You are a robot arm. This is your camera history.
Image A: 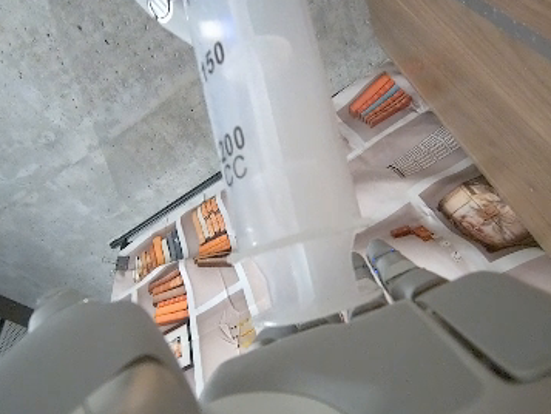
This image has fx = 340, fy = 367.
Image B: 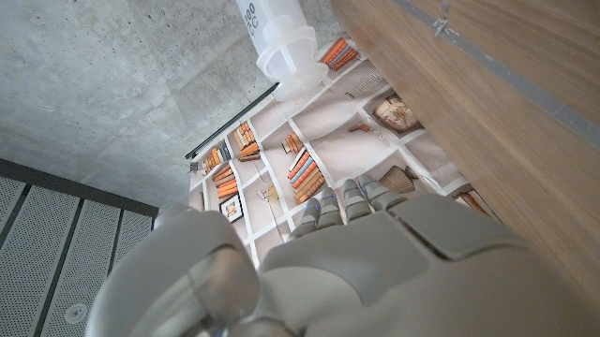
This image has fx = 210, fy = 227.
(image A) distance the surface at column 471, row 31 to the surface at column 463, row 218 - 25 centimeters
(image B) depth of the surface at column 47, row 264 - 93 centimeters
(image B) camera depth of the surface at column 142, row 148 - 110 centimeters
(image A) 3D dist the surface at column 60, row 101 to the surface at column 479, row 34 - 89 centimeters
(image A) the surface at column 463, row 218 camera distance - 57 centimeters
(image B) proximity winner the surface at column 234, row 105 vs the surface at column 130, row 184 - the surface at column 234, row 105
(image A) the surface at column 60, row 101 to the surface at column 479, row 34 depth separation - 43 centimeters
